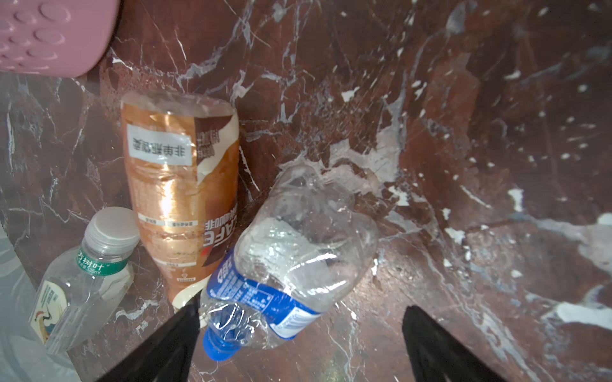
The distance from the camera to the surface at x=262, y=123 is 140 mm.
The distance from the camera to the orange-brown bottle at x=182, y=198 is 105 mm.
The distance from the camera to the surface at x=118, y=215 is 201 mm.
The distance from the camera to the crushed blue-labelled bottle at x=287, y=265 is 93 mm.
The distance from the camera to the surface at x=529, y=292 is 101 mm.
The distance from the camera to the surface at x=502, y=17 is 86 mm.
The camera is separated from the surface at x=66, y=225 by 297 mm.
The camera is separated from the surface at x=526, y=116 by 89 mm.
